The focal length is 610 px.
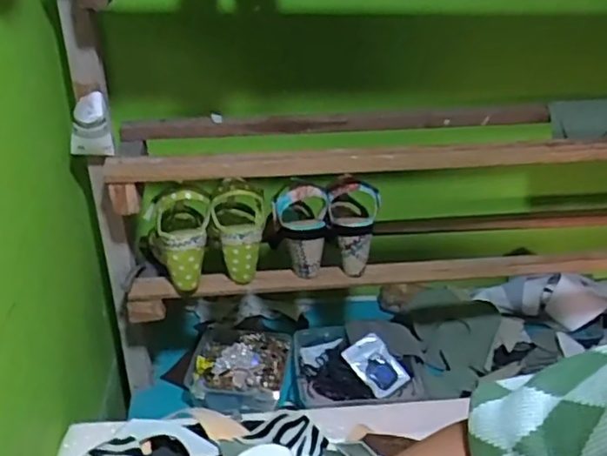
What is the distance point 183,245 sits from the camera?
850 mm

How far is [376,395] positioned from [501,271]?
0.28 metres

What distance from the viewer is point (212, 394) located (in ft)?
3.21

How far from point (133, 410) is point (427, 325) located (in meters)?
0.55

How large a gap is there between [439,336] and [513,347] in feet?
0.44

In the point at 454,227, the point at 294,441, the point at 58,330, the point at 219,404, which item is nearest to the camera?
the point at 294,441

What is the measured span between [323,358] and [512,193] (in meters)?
0.51

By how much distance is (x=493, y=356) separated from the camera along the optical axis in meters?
1.10

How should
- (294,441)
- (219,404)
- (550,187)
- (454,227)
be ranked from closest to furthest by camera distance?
(294,441)
(219,404)
(454,227)
(550,187)

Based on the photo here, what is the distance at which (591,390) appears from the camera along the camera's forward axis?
0.34m

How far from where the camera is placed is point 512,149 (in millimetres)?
863

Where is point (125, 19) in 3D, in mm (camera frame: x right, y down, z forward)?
(-303, -355, 1045)

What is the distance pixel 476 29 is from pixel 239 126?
44.8 centimetres

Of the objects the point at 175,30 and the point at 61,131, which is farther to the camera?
the point at 175,30

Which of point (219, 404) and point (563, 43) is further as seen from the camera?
point (563, 43)

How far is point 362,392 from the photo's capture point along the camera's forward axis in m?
0.98

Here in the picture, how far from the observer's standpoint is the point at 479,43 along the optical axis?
1.11 meters

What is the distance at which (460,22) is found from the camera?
1027mm

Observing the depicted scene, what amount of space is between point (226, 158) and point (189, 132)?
155 millimetres

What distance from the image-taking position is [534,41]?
3.626 ft

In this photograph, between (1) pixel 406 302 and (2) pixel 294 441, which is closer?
(2) pixel 294 441

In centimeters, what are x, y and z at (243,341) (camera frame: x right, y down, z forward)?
(-10.5, 20.0, 108.1)

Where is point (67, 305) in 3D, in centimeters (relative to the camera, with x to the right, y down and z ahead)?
(-32.1, 10.5, 83.4)
